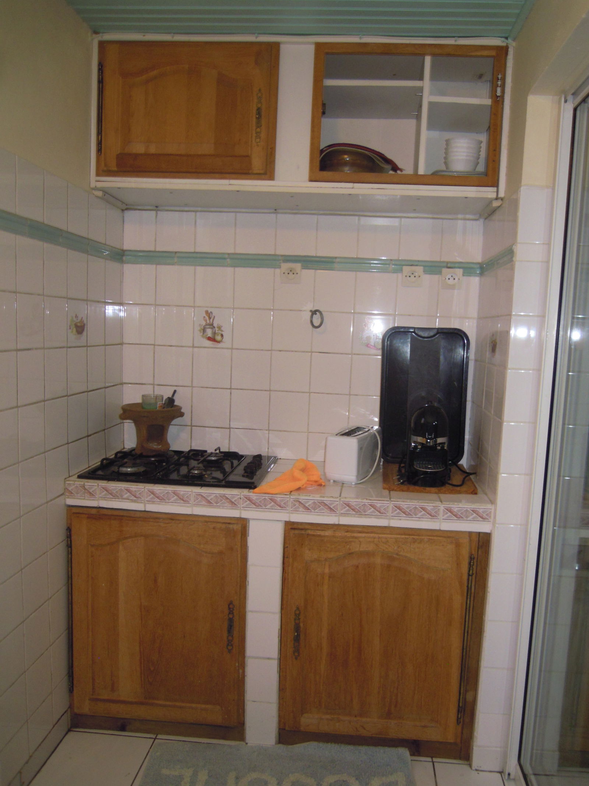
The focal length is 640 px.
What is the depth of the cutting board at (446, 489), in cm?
223.1
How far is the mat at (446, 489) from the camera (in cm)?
223.1
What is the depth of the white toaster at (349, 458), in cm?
224.4
